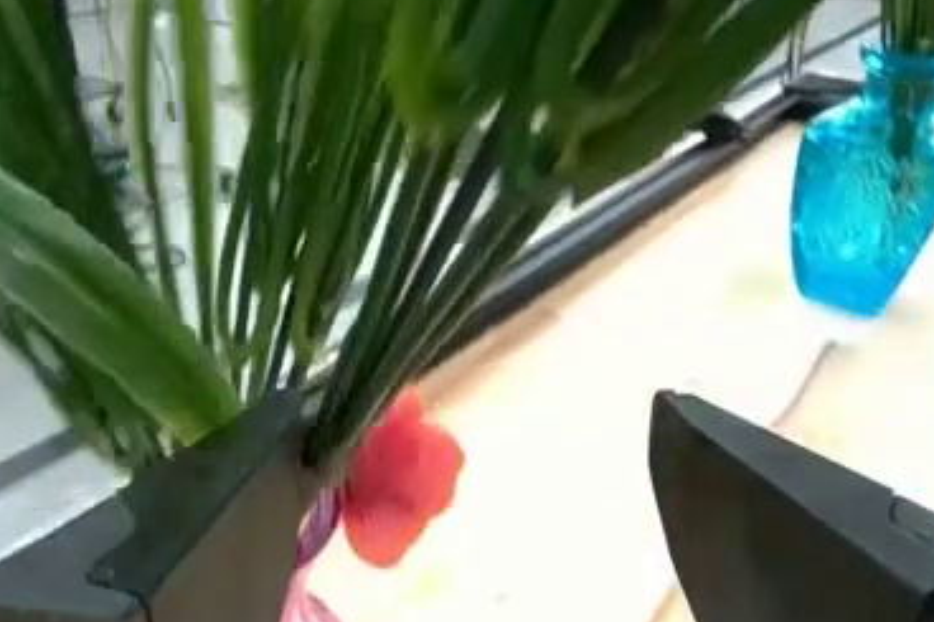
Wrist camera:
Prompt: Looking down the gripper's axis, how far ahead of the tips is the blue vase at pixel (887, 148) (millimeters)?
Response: It's 280 mm.

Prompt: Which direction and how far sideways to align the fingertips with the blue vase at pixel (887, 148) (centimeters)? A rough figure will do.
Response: It's 21 cm to the right.

